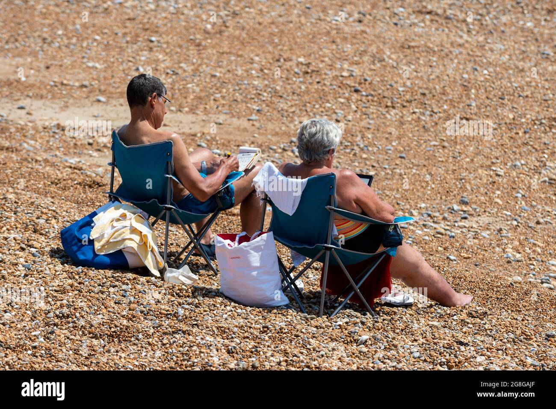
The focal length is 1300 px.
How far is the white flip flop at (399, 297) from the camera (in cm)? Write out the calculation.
Edge pixels: (383, 295), (413, 303)
Physical size ≈ 22.6 cm
Size in pixels = √((413 - 383)² + (303 - 295)²) = 31 px
Depth = focal length · physical size / size in pixels = 1300 · 22.6 / 31 = 947.7 cm
